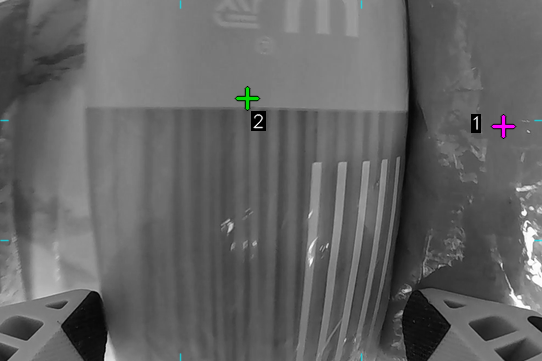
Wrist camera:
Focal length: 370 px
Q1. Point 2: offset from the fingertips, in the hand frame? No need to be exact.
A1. 0.00 meters right, 0.06 meters up, 0.00 meters forward

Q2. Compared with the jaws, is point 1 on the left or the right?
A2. right

